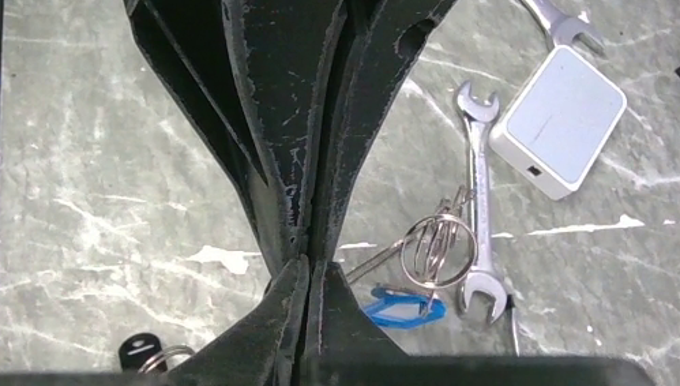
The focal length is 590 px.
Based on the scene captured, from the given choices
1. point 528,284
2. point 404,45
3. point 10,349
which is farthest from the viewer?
point 528,284

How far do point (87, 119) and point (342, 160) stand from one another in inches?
10.81

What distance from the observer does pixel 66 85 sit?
357mm

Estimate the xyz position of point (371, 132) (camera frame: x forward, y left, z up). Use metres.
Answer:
(0.129, -0.007, 0.013)

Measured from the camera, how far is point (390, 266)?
0.374 meters

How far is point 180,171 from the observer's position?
1.175 ft

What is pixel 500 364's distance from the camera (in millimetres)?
34

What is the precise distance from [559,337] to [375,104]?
0.322m

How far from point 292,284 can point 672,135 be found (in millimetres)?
455

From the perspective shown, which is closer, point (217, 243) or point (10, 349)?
point (10, 349)

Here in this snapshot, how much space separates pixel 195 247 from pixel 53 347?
0.090 m

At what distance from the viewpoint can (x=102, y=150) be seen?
35.0cm

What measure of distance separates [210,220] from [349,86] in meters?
0.257

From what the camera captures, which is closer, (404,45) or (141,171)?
(404,45)

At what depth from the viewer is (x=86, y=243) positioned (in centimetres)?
33.0

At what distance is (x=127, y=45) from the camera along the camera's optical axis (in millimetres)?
376

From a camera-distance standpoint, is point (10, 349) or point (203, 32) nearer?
point (203, 32)

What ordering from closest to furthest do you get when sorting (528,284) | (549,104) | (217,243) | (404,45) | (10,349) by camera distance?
(404,45) < (10,349) < (217,243) < (528,284) < (549,104)

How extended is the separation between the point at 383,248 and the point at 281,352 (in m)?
0.291

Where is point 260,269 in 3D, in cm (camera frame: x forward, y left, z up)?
(35.1, 4.7, -4.5)

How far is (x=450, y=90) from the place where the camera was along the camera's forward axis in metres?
0.432

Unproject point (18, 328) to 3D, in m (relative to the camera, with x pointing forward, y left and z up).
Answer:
(0.306, 0.168, -0.071)

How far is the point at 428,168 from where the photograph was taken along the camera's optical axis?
0.405 meters
